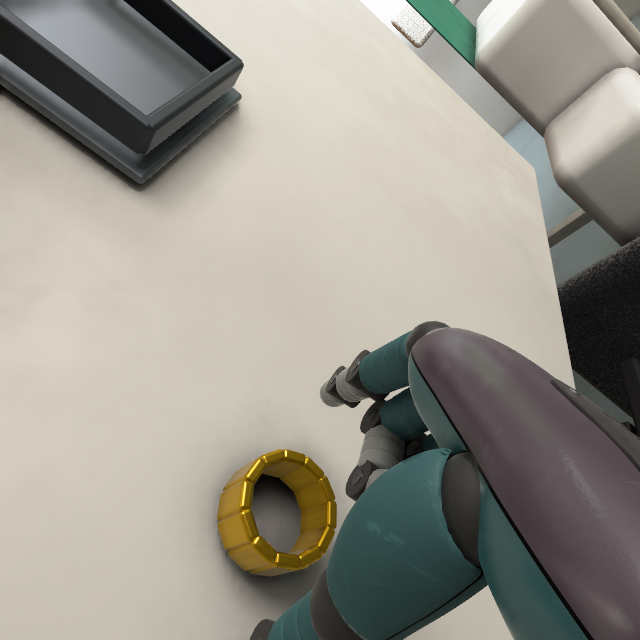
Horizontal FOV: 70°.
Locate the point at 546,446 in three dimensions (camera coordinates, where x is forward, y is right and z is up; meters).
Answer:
(0.082, 0.041, -0.023)

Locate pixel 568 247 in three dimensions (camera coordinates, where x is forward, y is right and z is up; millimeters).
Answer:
(2051, 1122, 327)

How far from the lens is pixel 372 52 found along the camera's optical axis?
660mm

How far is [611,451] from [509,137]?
12.811 feet

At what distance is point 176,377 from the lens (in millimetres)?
227

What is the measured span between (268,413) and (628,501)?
0.194m

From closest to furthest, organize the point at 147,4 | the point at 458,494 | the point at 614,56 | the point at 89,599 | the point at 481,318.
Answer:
the point at 458,494, the point at 89,599, the point at 147,4, the point at 481,318, the point at 614,56

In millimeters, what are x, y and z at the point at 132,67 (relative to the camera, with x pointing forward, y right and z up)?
(315, -130, 175)

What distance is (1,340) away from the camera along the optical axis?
0.190 meters

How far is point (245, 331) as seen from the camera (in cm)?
26.7

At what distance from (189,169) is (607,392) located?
3.650 ft

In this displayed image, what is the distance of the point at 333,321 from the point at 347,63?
423 millimetres

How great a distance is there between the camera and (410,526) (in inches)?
3.59

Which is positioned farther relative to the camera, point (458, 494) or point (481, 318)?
point (481, 318)

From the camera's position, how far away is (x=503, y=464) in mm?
84

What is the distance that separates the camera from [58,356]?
20.0 cm

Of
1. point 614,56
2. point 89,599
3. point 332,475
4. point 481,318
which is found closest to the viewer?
point 89,599

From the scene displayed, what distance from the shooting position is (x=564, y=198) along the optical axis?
2.318 meters

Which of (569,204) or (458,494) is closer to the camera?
(458,494)

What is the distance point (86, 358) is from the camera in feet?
0.677

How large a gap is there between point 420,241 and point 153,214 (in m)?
0.268

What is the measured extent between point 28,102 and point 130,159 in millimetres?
58

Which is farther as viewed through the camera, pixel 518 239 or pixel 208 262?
pixel 518 239
